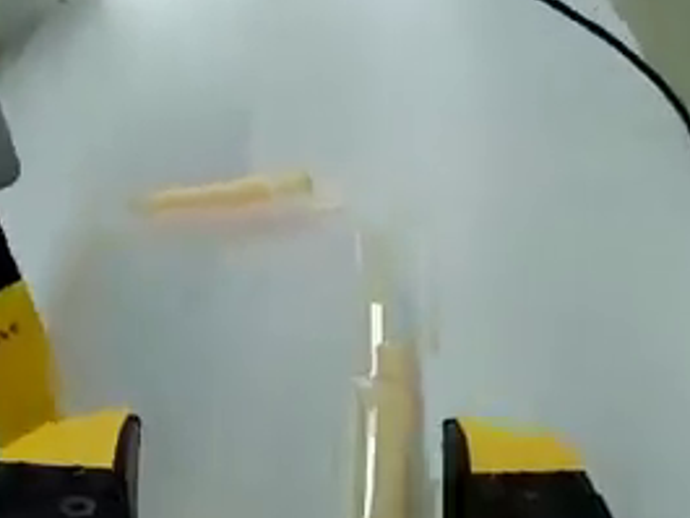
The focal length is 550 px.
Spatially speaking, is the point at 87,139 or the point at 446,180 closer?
the point at 446,180

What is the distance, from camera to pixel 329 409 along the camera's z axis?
0.647 feet

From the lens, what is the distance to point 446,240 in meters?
0.23

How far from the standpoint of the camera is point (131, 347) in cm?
23.1

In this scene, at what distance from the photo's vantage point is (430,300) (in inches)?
8.45

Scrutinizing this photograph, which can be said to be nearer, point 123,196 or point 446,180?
point 446,180

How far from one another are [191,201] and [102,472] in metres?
0.21

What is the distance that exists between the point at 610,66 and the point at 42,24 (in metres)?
0.55

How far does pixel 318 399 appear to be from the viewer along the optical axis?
0.20 metres

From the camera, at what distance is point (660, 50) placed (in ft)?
4.22

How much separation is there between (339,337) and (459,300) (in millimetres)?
48

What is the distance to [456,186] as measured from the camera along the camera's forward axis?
0.24 meters

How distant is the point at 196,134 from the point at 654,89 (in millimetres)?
260

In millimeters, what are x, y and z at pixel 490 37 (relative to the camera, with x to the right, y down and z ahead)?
(89, -128, 300)

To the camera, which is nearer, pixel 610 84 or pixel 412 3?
pixel 610 84

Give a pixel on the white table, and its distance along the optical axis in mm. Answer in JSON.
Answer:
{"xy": [566, 173], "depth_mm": 233}

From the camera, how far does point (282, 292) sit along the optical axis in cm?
23.2

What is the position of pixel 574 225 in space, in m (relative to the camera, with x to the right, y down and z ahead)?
(0.097, -0.011, 0.218)
